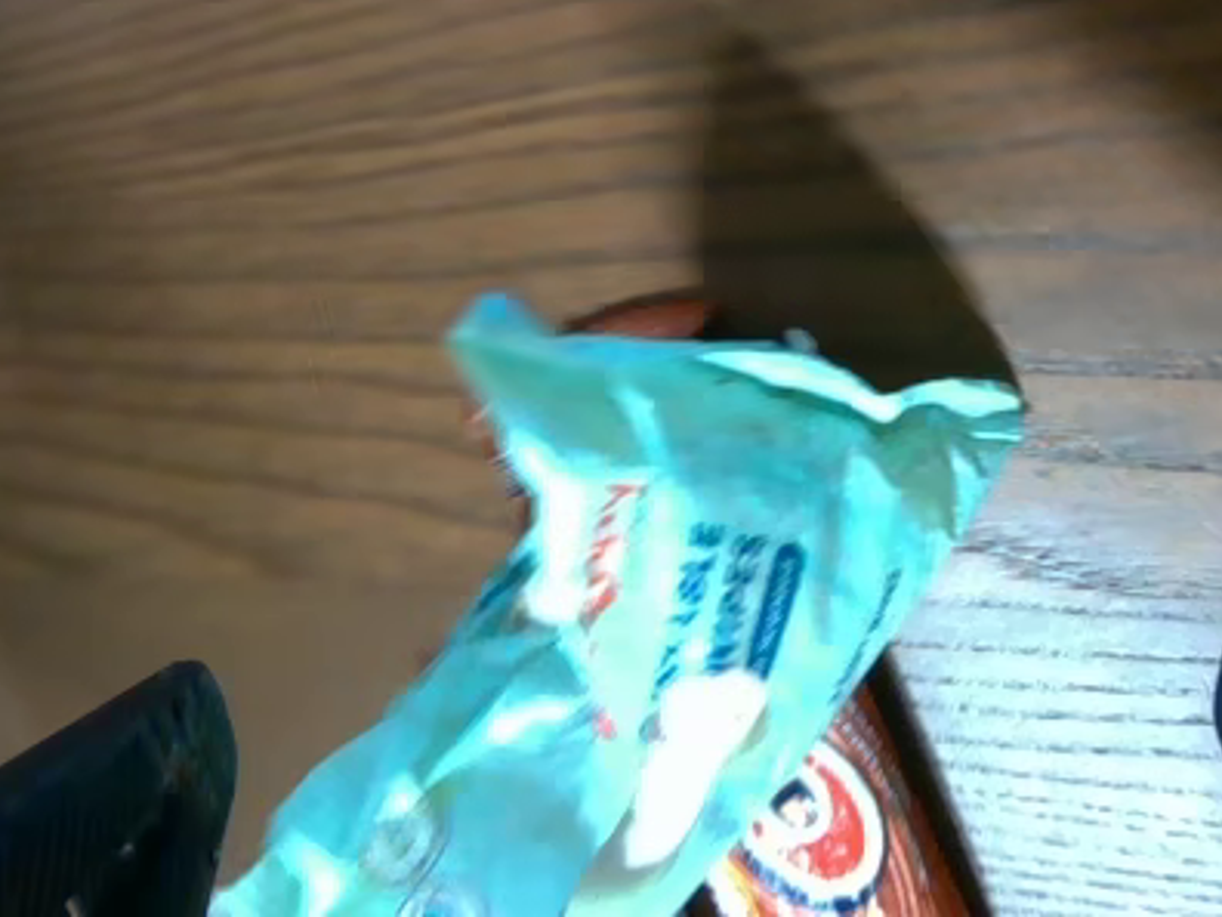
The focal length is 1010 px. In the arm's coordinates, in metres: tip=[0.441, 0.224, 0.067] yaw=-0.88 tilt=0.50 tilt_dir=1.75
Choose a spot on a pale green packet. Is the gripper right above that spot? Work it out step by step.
Pale green packet: at (754, 489)
Spot straight below the gripper: (823, 578)
Offset right in the image ≈ -0.007 m
Offset up in the image ≈ 0.011 m
Image right, in the arm's axes = (cos(yaw), sin(yaw)) = (cos(-0.88), sin(-0.88)) = (0.637, -0.771)
Image up, in the arm's axes = (-sin(yaw), cos(yaw)) = (0.771, 0.637)
Move = offset right * image right + offset up * image up = -0.007 * (0.637, -0.771) + 0.011 * (0.771, 0.637) = (0.004, 0.012) m
New position = tip + move = (0.441, 0.224) + (0.004, 0.012) = (0.445, 0.236) m
Distance to move = sqrt(0.004^2 + 0.012^2) = 0.013 m
Lined up (within 0.02 m)? 0.013 < 0.02, so yes
